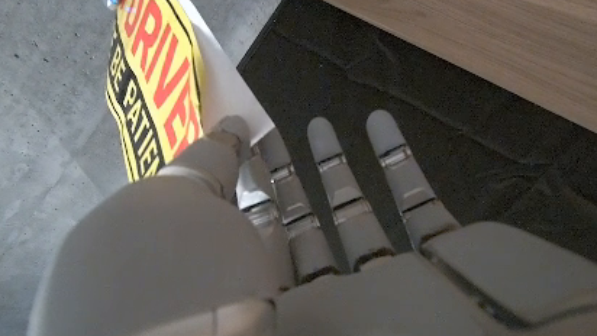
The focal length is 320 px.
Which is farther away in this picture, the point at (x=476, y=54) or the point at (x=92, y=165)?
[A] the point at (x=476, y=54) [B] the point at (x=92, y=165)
[B] the point at (x=92, y=165)
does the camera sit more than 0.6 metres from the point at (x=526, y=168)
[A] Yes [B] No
[B] No
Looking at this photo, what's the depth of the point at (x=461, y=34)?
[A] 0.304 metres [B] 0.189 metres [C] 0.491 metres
[C] 0.491 metres
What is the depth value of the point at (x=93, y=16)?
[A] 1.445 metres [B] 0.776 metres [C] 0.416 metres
[B] 0.776 metres
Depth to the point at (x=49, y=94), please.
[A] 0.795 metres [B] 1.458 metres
[A] 0.795 metres
